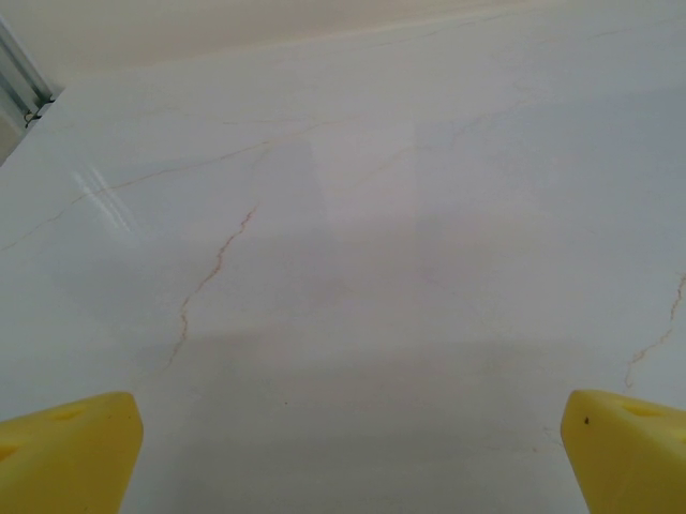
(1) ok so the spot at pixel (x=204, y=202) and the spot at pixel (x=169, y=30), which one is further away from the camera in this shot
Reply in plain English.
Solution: Comparing the spot at pixel (x=204, y=202) with the spot at pixel (x=169, y=30), the object at greater depth is the spot at pixel (x=169, y=30).
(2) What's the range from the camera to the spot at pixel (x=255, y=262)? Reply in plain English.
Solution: Along the camera's viewing axis, the spot at pixel (x=255, y=262) is 21.6 cm out.
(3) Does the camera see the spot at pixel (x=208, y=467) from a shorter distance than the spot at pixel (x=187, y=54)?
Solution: yes
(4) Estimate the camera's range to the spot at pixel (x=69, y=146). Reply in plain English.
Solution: From the viewpoint of this photo, the spot at pixel (x=69, y=146) is 32.3 cm away.
